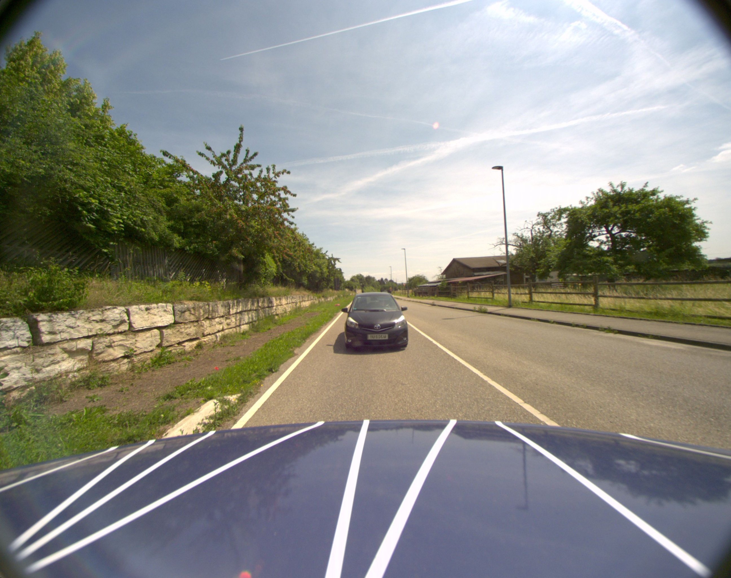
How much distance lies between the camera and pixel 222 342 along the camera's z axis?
835 cm

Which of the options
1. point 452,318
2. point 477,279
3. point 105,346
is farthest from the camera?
point 477,279

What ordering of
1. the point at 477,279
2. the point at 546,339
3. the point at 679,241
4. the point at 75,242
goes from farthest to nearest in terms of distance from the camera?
the point at 477,279 > the point at 679,241 > the point at 546,339 > the point at 75,242

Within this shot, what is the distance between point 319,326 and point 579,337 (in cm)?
946

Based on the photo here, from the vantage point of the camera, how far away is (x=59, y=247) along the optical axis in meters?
5.87

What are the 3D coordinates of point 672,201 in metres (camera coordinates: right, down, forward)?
(18.82, -5.58, 15.83)

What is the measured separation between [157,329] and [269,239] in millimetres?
6500

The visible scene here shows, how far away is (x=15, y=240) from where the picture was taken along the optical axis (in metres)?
4.81

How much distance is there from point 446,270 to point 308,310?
41504mm

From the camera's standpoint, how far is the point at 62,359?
4025mm

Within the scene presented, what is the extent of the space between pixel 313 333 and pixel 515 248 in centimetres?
2735

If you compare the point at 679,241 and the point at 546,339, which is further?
the point at 679,241

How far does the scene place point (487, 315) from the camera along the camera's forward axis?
14.0 m

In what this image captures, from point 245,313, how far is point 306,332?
106 inches

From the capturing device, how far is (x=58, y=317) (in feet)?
13.3

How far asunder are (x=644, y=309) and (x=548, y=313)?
3135 millimetres

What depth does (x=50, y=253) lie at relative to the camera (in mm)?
5687

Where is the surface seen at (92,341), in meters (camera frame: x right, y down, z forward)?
(-4.84, 0.87, 4.54)

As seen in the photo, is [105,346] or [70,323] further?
[105,346]

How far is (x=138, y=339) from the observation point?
5.49 metres

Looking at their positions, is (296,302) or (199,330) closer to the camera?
(199,330)

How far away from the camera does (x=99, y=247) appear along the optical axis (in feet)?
19.6

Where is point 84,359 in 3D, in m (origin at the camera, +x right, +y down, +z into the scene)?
(-4.78, 1.14, 4.35)
